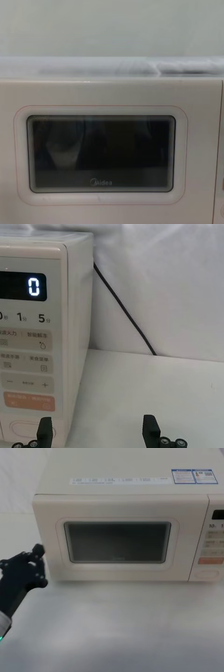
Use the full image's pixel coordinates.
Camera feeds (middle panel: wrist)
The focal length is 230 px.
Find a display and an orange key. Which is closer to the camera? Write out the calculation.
Display: pixel (16, 285), depth ≈ 19.4 cm
Orange key: pixel (29, 401), depth ≈ 25.6 cm
Depths: 19.4 < 25.6
Closer: display
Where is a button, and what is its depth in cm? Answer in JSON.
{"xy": [30, 429], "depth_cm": 27.8}
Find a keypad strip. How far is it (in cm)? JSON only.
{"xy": [21, 342], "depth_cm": 22.1}
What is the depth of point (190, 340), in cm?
50.7
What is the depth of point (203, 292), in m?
0.451
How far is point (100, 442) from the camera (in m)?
0.321
